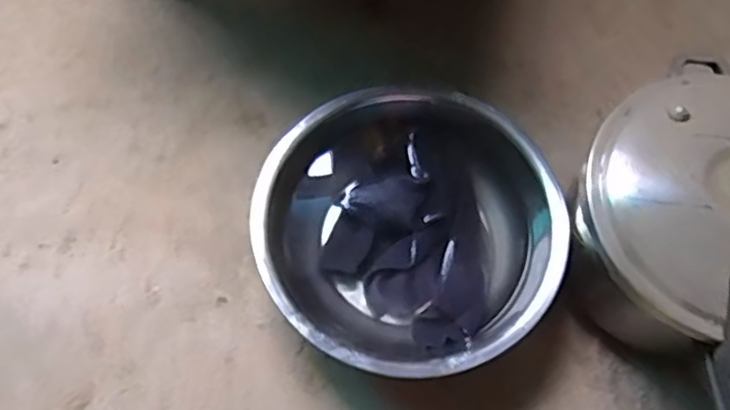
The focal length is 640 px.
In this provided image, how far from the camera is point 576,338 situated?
27.73 inches

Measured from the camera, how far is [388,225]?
69.9 cm

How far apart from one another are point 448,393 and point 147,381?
1.052 ft

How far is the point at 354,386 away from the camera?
0.683 metres

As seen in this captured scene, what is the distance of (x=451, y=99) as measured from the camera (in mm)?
706

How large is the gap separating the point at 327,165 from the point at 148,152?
0.226m

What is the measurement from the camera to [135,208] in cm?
74.8

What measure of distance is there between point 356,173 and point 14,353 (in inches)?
16.40

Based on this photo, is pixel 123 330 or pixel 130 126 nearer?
pixel 123 330

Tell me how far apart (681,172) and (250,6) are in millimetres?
557

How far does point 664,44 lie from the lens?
849mm

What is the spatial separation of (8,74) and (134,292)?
334 mm

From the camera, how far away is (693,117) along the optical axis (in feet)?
1.935

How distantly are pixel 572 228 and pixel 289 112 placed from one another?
36.3cm

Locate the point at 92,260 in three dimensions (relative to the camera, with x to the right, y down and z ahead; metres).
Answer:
(-0.308, 0.063, 0.720)

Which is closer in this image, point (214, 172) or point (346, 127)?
point (346, 127)

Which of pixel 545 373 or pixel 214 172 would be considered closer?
pixel 545 373

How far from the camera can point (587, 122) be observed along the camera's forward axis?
31.52 inches

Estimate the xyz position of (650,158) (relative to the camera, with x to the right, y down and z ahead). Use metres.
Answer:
(0.260, -0.042, 0.580)

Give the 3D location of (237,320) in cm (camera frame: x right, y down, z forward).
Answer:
(-14.0, 12.8, 70.3)

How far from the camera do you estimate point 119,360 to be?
681mm
